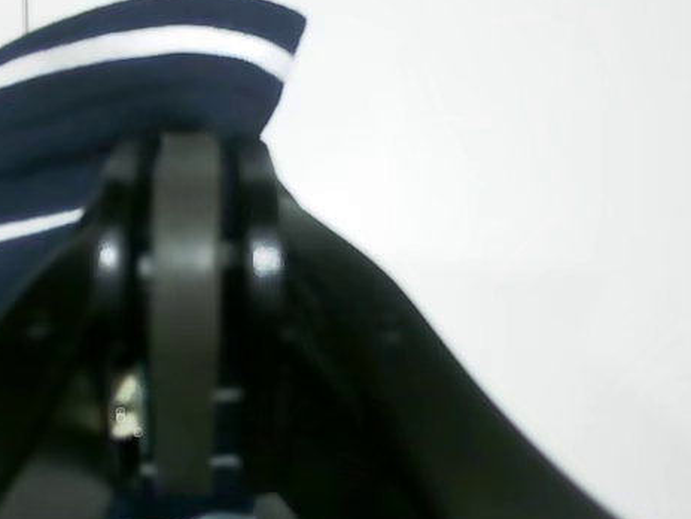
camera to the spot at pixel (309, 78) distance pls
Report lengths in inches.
I'd estimate 9.0 inches.
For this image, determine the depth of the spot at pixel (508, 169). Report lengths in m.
Somewhere near 0.228 meters.
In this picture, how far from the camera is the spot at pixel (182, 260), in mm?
93 millimeters.
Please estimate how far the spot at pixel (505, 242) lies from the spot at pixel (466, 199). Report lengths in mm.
That's roughly 15 millimeters.
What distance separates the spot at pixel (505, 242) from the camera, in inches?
I'd say 8.8 inches.
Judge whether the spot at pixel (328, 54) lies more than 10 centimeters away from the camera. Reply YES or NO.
YES
